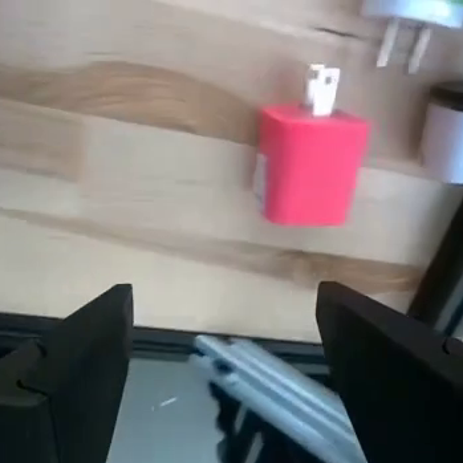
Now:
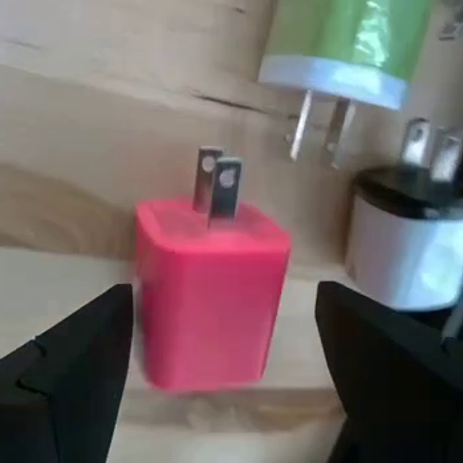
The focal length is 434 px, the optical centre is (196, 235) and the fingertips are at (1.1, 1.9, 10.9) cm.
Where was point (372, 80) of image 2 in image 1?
[442, 7]
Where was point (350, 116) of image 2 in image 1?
[427, 38]
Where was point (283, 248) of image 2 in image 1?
[364, 128]
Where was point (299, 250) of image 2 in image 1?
[382, 145]
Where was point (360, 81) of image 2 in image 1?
[432, 9]
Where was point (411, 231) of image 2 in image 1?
out of view
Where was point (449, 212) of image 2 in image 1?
out of view
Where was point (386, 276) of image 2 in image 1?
[448, 158]
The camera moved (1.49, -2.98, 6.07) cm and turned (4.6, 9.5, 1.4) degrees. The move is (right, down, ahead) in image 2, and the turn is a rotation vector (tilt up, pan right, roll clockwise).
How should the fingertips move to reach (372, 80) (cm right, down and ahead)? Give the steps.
In image 1: (442, 7)
Lens distortion: small, but the parallax is too slight for a reliable depth
Depth by eye ≈ 9.1 cm
Right of the camera = (x − centre x) × depth ÷ focal length = (372 − 196) × 9.1 ÷ 434 = 3.7 cm
Down from the camera = (y − centre y) × depth ÷ focal length = (80 − 235) × 9.1 ÷ 434 = -3.2 cm
Offset = (right, down, depth) − fingertips = (3.7, -3.2, 9.1) − (1.1, 1.9, 10.9) = (2.6, -5.1, -1.8) cm
If I closed now, would that point be between the fingertips? no
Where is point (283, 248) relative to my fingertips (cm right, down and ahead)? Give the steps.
In image 1: (364, 128)
Lens distortion: small
Corrected for the turn = (364, 128) rotated by (-4.6, -9.5, -1.4) degrees = (282, 166)
Parallax in y = 166 − 248 = -82 px
Pixels from centre = 166 − 235 = -69 px
Depth = (focal length × move down − pixels from centre × move ahead) ÷ parallax = (434 × (-2.98) − (-69) × 6.07) ÷ (-82) = (-1293.32 − (-418.83)) ÷ (-82) = -874.49 ÷ (-82) = 10.7 cm
Right of the camera = (x − centre x) × depth ÷ focal length = (283 − 196) × 10.7 ÷ 434 = 2.1 cm
Down from the camera = (y − centre y) × depth ÷ focal length = (248 − 235) × 10.7 ÷ 434 = 0.3 cm
Offset = (right, down, depth) − fingertips = (2.1, 0.3, 10.7) − (1.1, 1.9, 10.9) = (1.0, -1.6, -0.2) cm
If I closed now, would that point be between the fingertips? maybe
